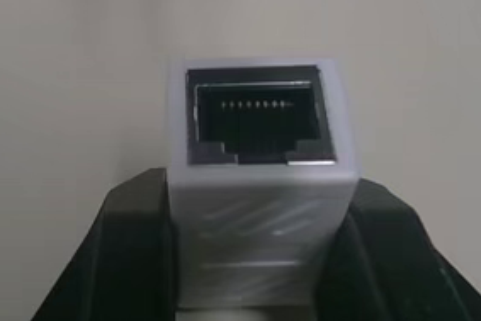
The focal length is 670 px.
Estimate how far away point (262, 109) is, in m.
0.077
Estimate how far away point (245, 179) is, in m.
0.074
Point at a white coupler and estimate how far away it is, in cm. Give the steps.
Pixel: (255, 158)
Edges: (169, 186), (357, 178)
Size in pixels = sqrt((357 - 169)^2 + (186 - 178)^2) = 188 px
Actual size: about 2.1 cm
Depth = focal length * actual size / size in pixels = 670 * 2.1 / 188 = 7.5 cm
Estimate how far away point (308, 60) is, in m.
0.079
